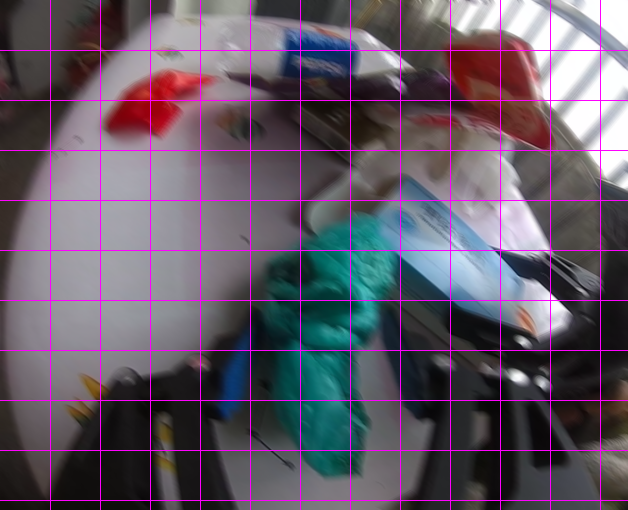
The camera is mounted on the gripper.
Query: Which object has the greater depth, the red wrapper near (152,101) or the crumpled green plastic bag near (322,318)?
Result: The red wrapper
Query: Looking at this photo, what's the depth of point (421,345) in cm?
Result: 8.3 cm
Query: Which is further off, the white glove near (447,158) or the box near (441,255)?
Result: The white glove
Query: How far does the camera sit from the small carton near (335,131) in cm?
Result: 18.5 cm
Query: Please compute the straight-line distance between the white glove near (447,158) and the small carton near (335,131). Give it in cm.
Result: 9.2 cm
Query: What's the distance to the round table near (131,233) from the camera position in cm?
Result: 11.7 cm
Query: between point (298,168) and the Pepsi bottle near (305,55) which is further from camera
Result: The Pepsi bottle near (305,55)
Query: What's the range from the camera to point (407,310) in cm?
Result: 14.8 cm
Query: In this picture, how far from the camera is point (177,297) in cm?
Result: 11.3 cm
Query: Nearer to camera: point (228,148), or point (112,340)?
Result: Point (112,340)
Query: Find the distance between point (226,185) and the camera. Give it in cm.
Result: 14.7 cm
